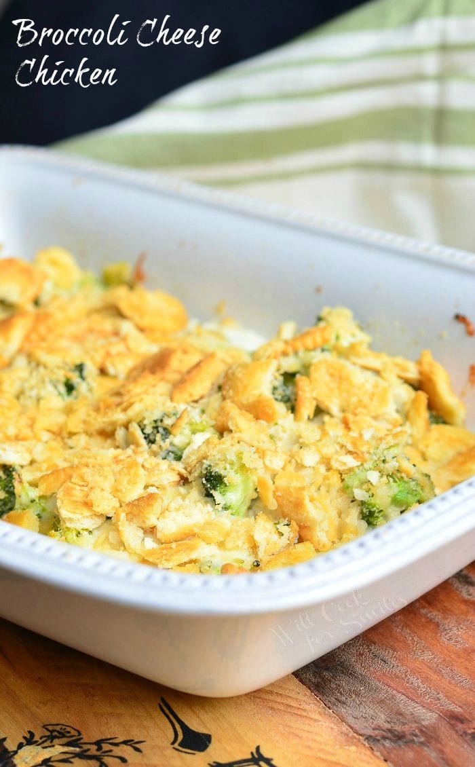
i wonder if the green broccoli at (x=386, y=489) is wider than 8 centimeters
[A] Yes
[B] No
[B] No
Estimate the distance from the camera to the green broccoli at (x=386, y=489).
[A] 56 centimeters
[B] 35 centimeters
[A] 56 centimeters
